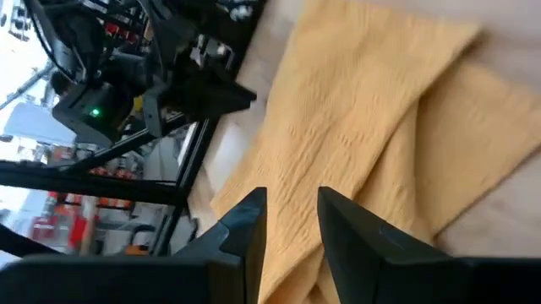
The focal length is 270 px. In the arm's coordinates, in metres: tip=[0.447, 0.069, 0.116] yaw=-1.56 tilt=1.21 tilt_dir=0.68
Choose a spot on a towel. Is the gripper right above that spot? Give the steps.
Towel: pixel (372, 127)
Where the gripper would land: (457, 229)
Error right in the picture ~ -0.025 m
Error up in the picture ~ 0.078 m
Picture right, in the arm's axes = (cos(yaw), sin(yaw)) = (cos(-1.56), sin(-1.56)) = (0.011, -1.000)
Picture up, in the arm's axes = (-sin(yaw), cos(yaw)) = (1.000, 0.011)
Move = error right * picture right + error up * picture up = -0.025 * (0.011, -1.000) + 0.078 * (1.000, 0.011) = (0.078, 0.026) m
Target = tip + move = (0.447, 0.069) + (0.078, 0.026) = (0.525, 0.095) m
Length of the move = sqrt(0.078**2 + 0.026**2) = 0.082 m
Lined up (within 0.02 m)? 0.082 >= 0.02, so no
